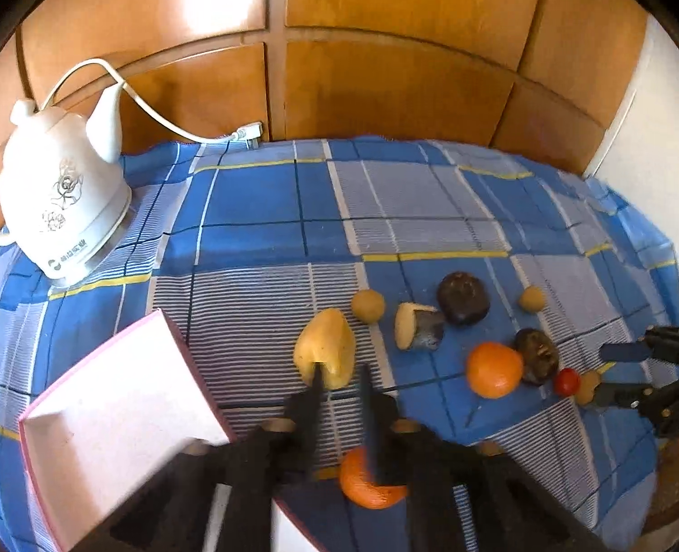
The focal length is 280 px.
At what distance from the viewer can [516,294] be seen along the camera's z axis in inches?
8.97

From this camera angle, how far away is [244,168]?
0.966 ft

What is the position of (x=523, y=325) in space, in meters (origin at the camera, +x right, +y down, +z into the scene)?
(0.166, 0.041, 0.208)

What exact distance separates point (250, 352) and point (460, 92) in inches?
17.73

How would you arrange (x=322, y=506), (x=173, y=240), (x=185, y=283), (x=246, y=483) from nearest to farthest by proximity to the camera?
(x=246, y=483) → (x=322, y=506) → (x=185, y=283) → (x=173, y=240)

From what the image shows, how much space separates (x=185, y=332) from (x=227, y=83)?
1.012 ft

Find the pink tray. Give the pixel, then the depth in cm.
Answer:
(115,403), 13.1 cm

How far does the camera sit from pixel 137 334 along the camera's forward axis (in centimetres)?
14.0

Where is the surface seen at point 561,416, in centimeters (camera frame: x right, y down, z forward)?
(19.0, 11.3, 15.5)

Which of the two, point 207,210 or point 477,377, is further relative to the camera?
point 207,210

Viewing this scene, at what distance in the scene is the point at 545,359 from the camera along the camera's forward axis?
165 millimetres

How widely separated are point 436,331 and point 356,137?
0.319m

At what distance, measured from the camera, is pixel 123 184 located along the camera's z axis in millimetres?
225

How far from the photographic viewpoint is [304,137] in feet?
1.219

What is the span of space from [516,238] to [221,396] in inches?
12.93

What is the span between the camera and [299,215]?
25.2 cm

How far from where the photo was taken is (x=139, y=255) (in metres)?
0.209

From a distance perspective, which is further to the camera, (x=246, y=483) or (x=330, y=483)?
(x=330, y=483)

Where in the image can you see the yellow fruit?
(326,348)
